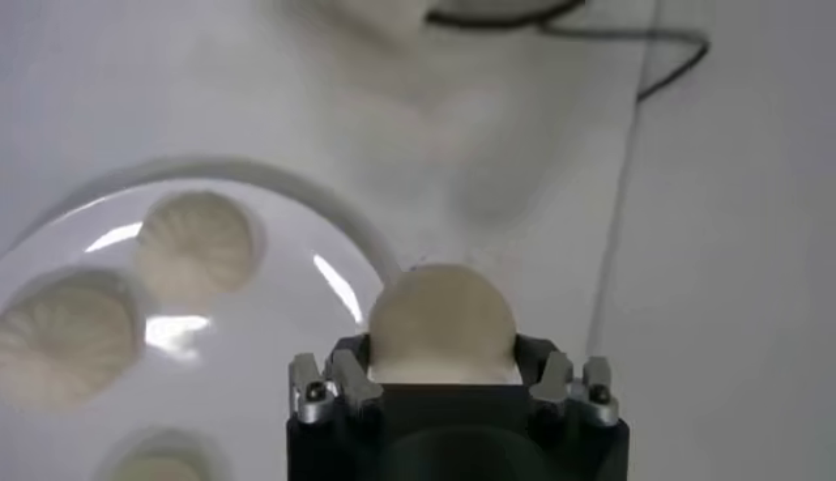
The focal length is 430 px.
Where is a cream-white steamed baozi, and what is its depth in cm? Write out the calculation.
Position in the image: (196, 252)
Endpoints: (137, 270), (249, 226)
Apparent size = √((249 - 137)² + (270 - 226)²) = 120 px
Actual size ≈ 8.7 cm
Distance from the camera = focal length × actual size / apparent size = 430 × 8.7 / 120 = 31.2 cm
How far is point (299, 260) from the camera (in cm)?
35.3
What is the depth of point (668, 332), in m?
0.455
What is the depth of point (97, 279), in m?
0.314
